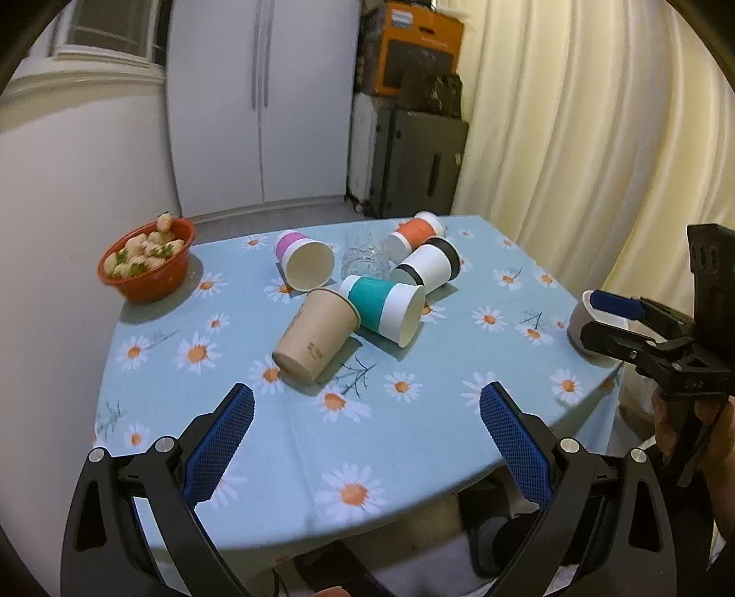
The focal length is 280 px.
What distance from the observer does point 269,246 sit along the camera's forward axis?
48.3 centimetres

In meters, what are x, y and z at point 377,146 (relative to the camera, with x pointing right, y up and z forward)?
(0.042, 0.803, 1.255)

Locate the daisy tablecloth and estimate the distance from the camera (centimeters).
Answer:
(404, 427), 26.4 centimeters

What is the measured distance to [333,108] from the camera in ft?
4.167

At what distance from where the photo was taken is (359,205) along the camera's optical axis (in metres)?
1.590

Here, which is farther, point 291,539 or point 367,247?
point 367,247

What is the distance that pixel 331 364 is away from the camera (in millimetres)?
314

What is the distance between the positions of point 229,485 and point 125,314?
32.3 centimetres

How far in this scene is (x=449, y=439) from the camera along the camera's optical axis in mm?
255

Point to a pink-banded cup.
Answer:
(304, 263)

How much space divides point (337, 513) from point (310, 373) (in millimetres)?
135

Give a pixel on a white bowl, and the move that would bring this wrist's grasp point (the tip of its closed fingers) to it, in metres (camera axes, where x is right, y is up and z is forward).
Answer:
(576, 315), offset (0.319, 0.022, 0.221)

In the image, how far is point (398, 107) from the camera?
1071 mm

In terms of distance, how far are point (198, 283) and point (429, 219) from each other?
15.71 inches

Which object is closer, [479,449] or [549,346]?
[479,449]

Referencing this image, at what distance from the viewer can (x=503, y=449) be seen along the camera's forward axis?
0.087 meters

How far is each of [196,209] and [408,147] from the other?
1208 mm

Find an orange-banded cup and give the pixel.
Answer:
[415,233]

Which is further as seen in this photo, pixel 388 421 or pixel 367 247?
pixel 367 247

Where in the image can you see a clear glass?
(364,257)

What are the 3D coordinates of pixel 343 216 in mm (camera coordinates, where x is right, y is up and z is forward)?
(-142, 512, 1553)

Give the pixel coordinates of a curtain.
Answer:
(596,138)

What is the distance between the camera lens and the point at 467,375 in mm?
316
